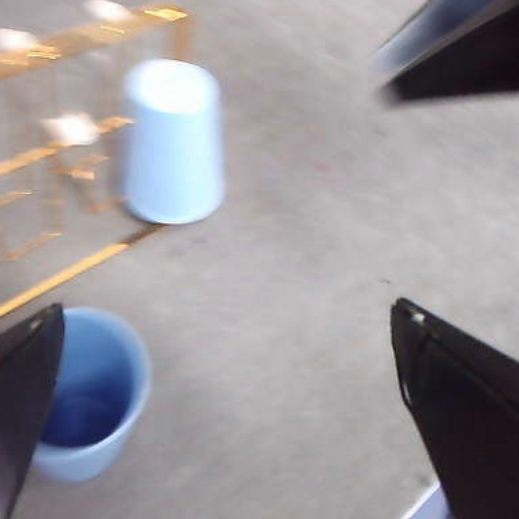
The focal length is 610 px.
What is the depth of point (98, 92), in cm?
63.4
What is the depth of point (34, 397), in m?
0.114
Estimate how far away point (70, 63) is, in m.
0.654
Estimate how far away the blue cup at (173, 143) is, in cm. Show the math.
True size ≈ 13.0 cm
Opposite edges: (173, 60), (173, 222)
Size in pixels = 222 - 60 = 162 px
Distance from the camera = focal length * true size / size in pixels = 610 * 13.0 / 162 = 49.0 cm
